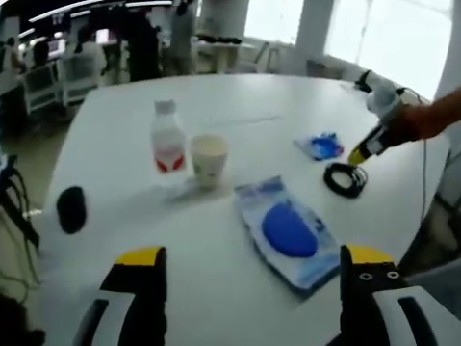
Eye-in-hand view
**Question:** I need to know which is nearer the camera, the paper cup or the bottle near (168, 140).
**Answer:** bottle

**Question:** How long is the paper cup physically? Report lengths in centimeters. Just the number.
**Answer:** 9.8

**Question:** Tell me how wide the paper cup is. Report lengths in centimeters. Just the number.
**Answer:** 5.5

